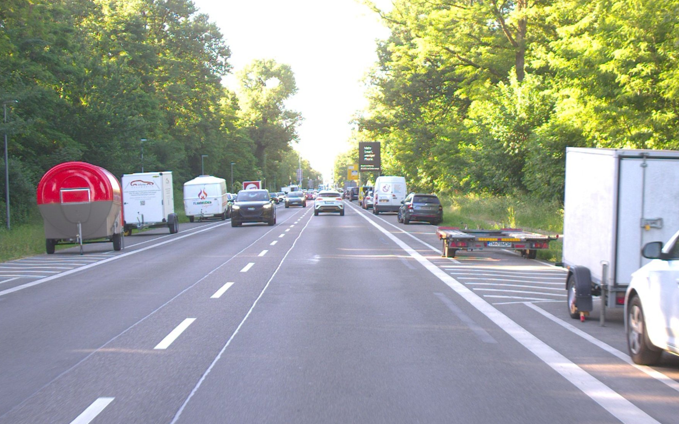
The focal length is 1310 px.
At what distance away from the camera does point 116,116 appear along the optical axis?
234 feet

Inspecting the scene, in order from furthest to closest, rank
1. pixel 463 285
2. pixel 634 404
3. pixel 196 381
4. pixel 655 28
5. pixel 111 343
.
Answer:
1. pixel 655 28
2. pixel 463 285
3. pixel 111 343
4. pixel 196 381
5. pixel 634 404

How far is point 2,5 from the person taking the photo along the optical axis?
1987 inches

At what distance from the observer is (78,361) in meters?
11.9

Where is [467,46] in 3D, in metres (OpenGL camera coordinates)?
(7.15, 9.18, -73.11)

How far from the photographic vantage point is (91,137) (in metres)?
71.1

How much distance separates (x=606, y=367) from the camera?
11610 millimetres

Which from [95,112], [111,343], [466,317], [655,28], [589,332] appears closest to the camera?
[111,343]

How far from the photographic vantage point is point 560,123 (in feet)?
182

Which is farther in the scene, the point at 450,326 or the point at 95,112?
the point at 95,112

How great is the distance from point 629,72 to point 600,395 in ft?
98.3

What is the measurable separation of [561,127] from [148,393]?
45464mm

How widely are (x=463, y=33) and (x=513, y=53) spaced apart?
3.52m

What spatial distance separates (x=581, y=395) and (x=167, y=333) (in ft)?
18.1

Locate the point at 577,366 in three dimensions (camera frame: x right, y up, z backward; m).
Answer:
(2.11, -1.36, -11.65)

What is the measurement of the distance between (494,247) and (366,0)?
44.6 meters

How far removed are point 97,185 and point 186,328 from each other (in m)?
21.6

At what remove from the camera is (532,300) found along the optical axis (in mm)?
18779

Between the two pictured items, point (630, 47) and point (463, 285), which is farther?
point (630, 47)

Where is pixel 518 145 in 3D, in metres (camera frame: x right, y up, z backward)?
(8.98, 3.32, -65.74)

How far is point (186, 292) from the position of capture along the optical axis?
19.9m

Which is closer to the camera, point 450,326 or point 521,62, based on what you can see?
point 450,326

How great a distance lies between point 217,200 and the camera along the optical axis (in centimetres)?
7227
